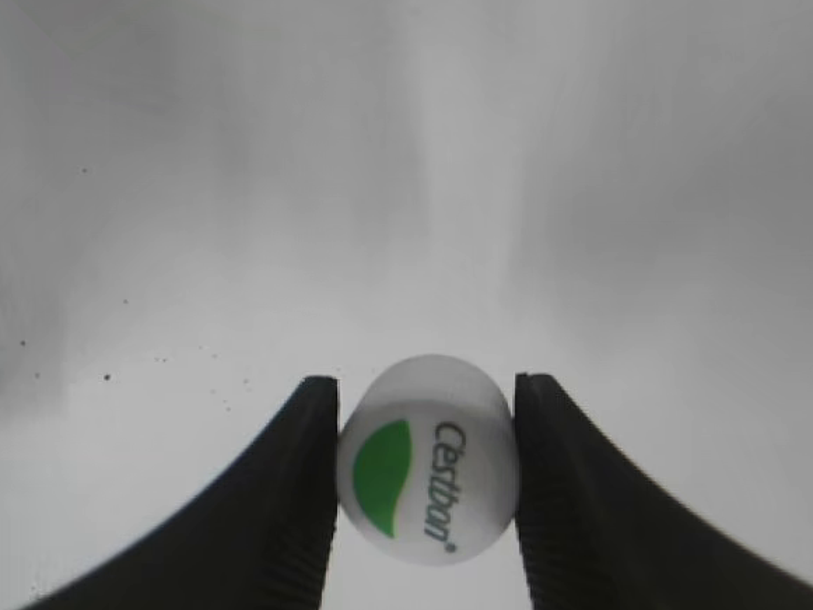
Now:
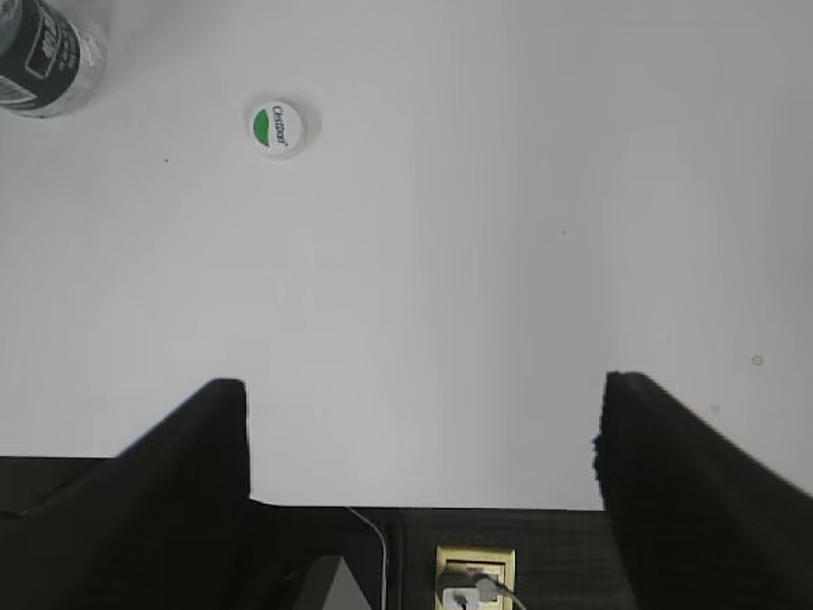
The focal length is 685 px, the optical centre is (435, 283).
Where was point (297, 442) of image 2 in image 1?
out of view
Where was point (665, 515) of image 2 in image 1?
on the gripper
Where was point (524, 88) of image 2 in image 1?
out of view
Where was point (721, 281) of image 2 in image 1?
out of view
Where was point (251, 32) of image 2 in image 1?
[259, 57]
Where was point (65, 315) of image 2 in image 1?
out of view
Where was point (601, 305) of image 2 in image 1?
out of view
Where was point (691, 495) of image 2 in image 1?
on the gripper
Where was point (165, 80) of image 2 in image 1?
[72, 184]
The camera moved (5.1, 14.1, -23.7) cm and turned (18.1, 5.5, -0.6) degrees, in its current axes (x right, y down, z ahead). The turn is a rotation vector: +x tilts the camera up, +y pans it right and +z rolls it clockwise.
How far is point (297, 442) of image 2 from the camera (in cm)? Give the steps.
Same point in image 1: out of view, so can't triangulate
Depth by eye ≈ 38.0 cm
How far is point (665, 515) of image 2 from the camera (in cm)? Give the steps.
Same point in image 1: it moves with the camera, so can't triangulate
Depth by eye ≈ 9.4 cm
